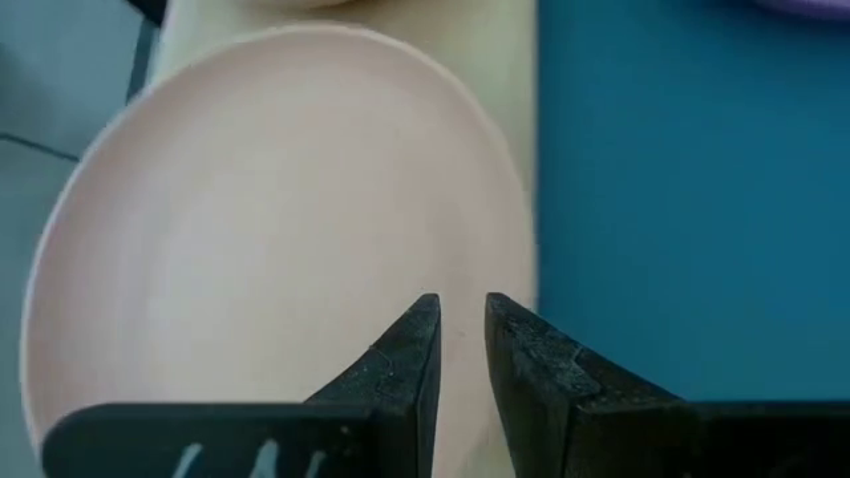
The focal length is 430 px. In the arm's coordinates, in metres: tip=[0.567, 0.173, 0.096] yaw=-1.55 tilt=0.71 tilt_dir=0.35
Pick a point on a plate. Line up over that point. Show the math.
Plate: pixel (294, 194)
Where the gripper would land: (504, 346)
Error right in the image ≈ -0.079 m
Error up in the image ≈ 0.061 m
Image right, in the arm's axes = (cos(yaw), sin(yaw)) = (cos(-1.55), sin(-1.55)) = (0.021, -1.000)
Image up, in the arm's axes = (-sin(yaw), cos(yaw)) = (1.000, 0.021)
Move = error right × image right + error up × image up = -0.079 × (0.021, -1.000) + 0.061 × (1.000, 0.021) = (0.059, 0.080) m
New position = tip + move = (0.567, 0.173) + (0.059, 0.080) = (0.626, 0.253) m
Length of the move = √(0.059² + 0.080²) = 0.099 m
Already lined up (within 0.02 m)? 0.099 ≥ 0.02, so no
